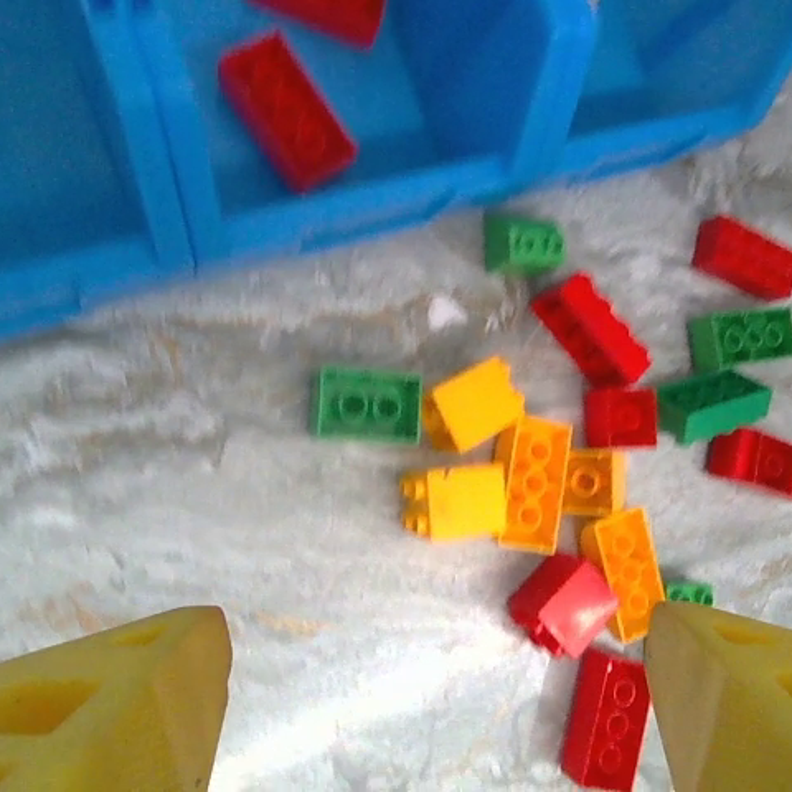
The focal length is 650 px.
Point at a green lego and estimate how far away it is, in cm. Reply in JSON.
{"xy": [740, 337], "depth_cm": 37.8}
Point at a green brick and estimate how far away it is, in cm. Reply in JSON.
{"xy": [358, 403], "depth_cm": 29.7}
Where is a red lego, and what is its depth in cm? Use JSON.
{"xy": [266, 86], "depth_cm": 28.8}
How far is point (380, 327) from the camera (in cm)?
32.2
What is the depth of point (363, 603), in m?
0.308
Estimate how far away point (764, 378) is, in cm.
40.9
